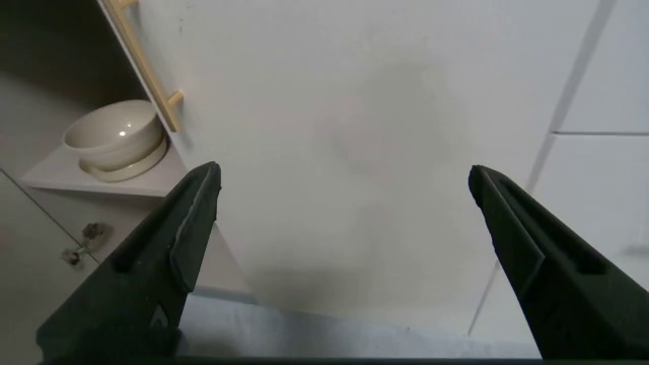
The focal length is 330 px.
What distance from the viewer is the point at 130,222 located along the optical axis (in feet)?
2.69

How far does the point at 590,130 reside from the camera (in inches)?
11.41

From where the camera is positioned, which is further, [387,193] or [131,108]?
[131,108]

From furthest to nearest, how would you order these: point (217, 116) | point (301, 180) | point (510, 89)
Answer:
point (301, 180), point (217, 116), point (510, 89)

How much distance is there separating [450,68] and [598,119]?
137mm

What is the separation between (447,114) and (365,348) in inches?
22.67

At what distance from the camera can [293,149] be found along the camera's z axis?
1.193 ft

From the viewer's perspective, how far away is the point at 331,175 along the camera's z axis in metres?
0.38

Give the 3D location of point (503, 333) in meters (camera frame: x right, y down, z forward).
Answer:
(0.317, 0.265, 0.577)

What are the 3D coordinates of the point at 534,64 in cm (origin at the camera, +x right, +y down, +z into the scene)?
(16.7, -9.1, 25.9)

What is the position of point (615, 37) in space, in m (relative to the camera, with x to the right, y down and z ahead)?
(0.211, -0.103, 0.238)

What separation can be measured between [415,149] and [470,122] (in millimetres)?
57

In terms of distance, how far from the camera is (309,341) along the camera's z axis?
729mm

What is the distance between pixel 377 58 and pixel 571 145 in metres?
0.20

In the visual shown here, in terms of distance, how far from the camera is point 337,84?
29.9cm

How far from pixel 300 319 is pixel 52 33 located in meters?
0.77

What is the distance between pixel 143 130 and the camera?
0.52 metres

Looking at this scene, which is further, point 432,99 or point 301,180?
point 301,180

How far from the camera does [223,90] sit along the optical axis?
0.33 meters

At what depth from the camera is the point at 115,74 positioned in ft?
2.51

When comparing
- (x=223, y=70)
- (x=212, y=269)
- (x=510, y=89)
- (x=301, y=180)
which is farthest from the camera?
(x=212, y=269)

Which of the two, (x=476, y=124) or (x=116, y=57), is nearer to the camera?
(x=476, y=124)

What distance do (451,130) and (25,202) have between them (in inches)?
28.60
